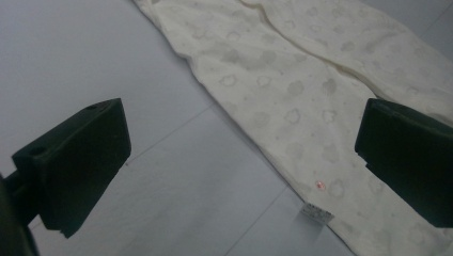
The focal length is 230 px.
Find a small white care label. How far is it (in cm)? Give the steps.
Position in the image: (313, 211)
Edges: (303, 207), (329, 220)
Size in pixels = √((329 - 303)² + (220 - 207)²) = 29 px
Real size ≈ 1.9 cm
Depth = focal length × real size / size in pixels = 230 × 1.9 / 29 = 15.1 cm
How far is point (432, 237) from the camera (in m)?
0.178
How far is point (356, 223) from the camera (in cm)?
17.4
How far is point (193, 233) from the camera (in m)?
0.155
